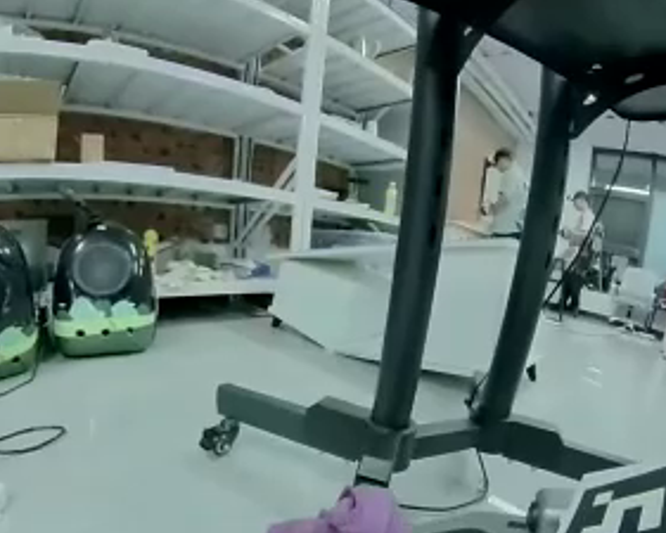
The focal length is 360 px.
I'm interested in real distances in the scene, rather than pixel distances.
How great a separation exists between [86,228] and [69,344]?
0.366 metres

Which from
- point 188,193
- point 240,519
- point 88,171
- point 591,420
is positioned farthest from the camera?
point 188,193

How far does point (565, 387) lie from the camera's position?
113.4cm

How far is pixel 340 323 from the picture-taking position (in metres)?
1.254

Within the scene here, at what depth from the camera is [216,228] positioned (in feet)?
7.310

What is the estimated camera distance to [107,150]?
1.730 m

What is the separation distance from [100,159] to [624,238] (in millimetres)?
6166

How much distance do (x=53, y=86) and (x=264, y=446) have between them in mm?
1243

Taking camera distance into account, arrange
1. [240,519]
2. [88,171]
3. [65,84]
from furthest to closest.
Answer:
[65,84] → [88,171] → [240,519]

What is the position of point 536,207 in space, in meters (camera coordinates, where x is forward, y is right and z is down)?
(0.474, 0.274, -0.092)

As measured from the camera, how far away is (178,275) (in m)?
1.496

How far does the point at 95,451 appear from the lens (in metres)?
0.473

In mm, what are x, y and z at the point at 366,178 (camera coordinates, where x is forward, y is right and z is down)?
(2851, 253, -676)

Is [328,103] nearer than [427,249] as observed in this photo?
No

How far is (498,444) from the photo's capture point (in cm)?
47.2

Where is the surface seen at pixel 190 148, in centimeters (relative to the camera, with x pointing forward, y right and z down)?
(207.1, -80.6, -72.4)

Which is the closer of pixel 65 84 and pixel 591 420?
pixel 591 420

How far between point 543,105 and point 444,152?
0.223 m

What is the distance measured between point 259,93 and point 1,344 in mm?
1400

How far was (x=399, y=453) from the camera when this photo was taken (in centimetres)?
38.6

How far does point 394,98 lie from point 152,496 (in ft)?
9.024

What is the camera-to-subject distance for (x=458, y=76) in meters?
0.389
